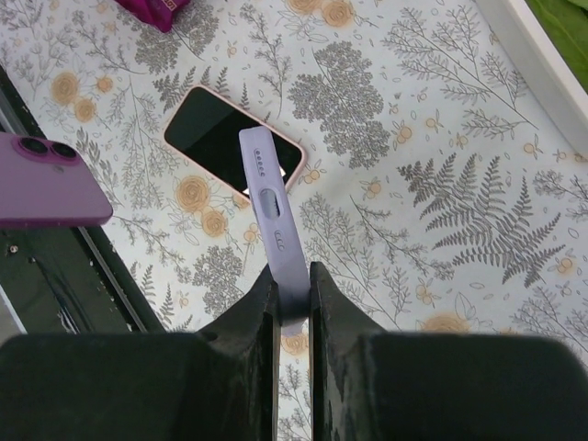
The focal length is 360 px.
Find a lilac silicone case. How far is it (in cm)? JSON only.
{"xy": [268, 197], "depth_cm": 12.7}
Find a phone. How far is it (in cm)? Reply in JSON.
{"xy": [50, 188], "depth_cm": 20.1}
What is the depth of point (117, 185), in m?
0.409
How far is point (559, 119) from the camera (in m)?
0.296
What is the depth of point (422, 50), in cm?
34.2
